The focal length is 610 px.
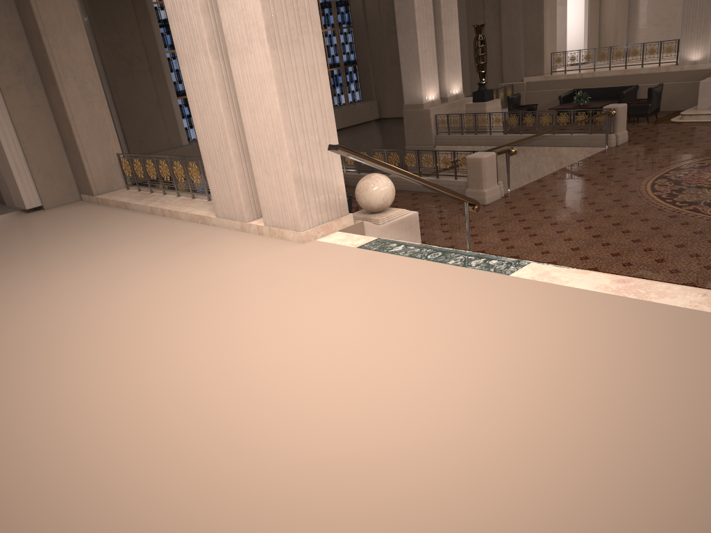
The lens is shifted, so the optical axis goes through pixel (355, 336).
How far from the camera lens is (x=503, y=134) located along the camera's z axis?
49.8 ft

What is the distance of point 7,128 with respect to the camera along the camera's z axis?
33.0 feet

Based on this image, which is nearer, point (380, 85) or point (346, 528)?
point (346, 528)

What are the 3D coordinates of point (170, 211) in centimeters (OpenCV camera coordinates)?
(-260, -176, 859)

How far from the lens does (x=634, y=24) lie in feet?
70.5

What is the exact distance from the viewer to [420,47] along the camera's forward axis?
15945 millimetres

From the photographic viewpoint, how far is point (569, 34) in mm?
21521

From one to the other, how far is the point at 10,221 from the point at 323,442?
30.6 feet

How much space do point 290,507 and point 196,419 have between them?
1081mm

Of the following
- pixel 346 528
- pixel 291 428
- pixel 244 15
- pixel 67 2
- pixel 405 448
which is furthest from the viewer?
pixel 67 2

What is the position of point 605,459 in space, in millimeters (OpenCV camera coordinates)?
(1133, 559, 2777)

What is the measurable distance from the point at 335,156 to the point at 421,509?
15.8 ft

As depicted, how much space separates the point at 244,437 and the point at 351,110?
21.7m

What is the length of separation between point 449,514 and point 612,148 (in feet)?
41.5

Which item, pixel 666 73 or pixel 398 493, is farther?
pixel 666 73

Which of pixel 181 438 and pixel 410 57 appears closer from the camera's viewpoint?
pixel 181 438

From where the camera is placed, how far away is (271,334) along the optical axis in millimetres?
4559

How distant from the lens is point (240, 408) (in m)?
3.65

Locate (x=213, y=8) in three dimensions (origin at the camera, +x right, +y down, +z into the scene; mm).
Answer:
(-1484, -3430, 6394)

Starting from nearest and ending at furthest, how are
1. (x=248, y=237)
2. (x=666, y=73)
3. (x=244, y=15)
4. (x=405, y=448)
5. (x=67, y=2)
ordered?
(x=405, y=448)
(x=244, y=15)
(x=248, y=237)
(x=67, y=2)
(x=666, y=73)

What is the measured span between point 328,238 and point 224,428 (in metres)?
3.56

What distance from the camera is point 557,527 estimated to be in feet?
8.06

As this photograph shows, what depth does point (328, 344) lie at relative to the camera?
426 cm
